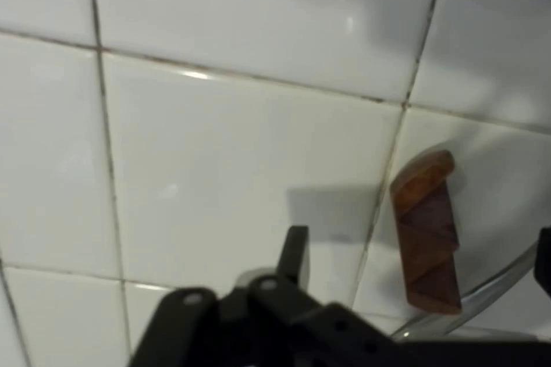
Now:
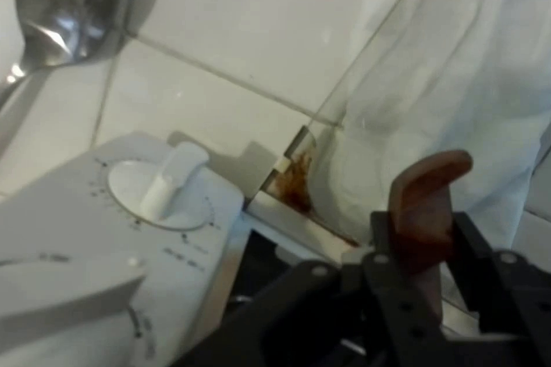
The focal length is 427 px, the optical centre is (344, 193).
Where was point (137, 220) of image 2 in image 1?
out of view
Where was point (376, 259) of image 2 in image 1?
on the gripper
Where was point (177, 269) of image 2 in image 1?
out of view
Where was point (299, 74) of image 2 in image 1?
out of view
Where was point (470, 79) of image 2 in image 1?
out of view
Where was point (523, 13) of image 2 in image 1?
out of view
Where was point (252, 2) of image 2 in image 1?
out of view
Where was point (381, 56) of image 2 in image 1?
out of view
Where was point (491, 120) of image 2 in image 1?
out of view
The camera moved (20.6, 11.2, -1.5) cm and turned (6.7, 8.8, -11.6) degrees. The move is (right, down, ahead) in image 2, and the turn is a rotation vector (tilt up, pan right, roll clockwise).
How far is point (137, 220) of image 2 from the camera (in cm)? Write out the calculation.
Match in image 1: out of view, so can't triangulate
Depth by eye ≈ 15.0 cm
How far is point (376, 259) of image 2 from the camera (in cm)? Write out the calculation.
Match in image 1: it moves with the camera, so can't triangulate
Depth by eye ≈ 12.7 cm
